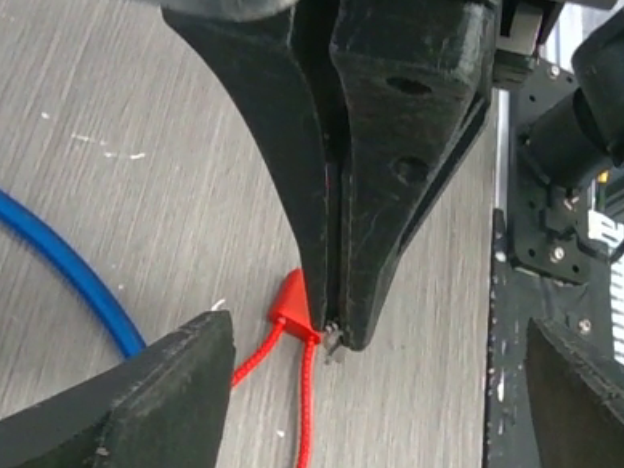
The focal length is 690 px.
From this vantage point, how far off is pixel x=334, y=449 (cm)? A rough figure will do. 38 cm
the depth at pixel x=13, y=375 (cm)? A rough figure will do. 33 cm
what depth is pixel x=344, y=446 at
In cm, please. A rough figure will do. 38 cm
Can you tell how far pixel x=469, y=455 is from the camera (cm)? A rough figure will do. 41 cm
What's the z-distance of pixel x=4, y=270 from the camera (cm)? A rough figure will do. 35 cm
